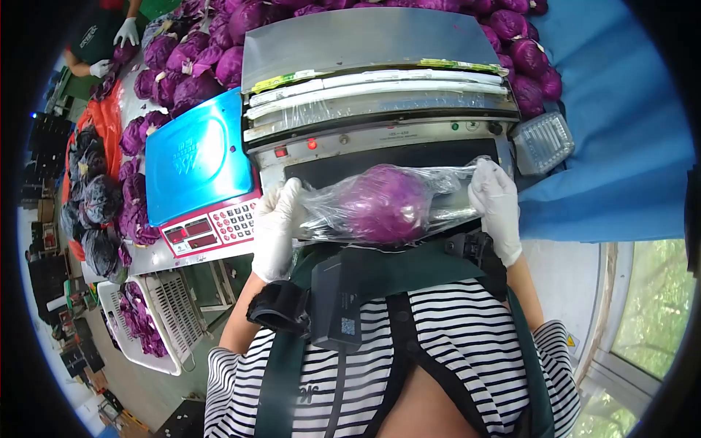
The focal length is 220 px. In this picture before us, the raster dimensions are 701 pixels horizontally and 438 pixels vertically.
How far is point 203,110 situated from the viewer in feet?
1.057

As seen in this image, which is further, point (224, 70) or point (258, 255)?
point (224, 70)

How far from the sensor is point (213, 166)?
0.336 m

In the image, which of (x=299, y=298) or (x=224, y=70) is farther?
(x=224, y=70)

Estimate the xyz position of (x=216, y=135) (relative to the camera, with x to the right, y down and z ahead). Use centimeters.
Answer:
(-26.6, -15.6, 32.9)

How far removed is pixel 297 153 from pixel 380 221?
192 millimetres

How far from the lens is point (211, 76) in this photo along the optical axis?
13.63 inches

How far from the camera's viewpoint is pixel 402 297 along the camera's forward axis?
189 mm

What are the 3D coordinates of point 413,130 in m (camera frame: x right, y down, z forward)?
(0.089, -0.151, 0.349)

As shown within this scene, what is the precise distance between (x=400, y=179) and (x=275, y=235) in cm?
15.7

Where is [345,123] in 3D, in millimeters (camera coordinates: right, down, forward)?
(-23, -141, 304)

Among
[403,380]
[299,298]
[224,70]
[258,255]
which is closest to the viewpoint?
[403,380]

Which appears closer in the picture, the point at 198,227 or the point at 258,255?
the point at 258,255

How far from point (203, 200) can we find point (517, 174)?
2.367 feet

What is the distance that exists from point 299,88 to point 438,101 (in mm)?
216

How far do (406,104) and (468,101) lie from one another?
113mm

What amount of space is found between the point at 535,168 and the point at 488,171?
326mm

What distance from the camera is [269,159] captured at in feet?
1.126

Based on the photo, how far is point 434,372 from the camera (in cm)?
11.7

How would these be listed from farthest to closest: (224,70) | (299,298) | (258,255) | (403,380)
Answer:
(224,70)
(258,255)
(299,298)
(403,380)

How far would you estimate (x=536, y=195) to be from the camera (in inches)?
16.17

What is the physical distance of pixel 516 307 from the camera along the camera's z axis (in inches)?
6.38

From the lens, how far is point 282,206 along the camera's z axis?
9.40 inches
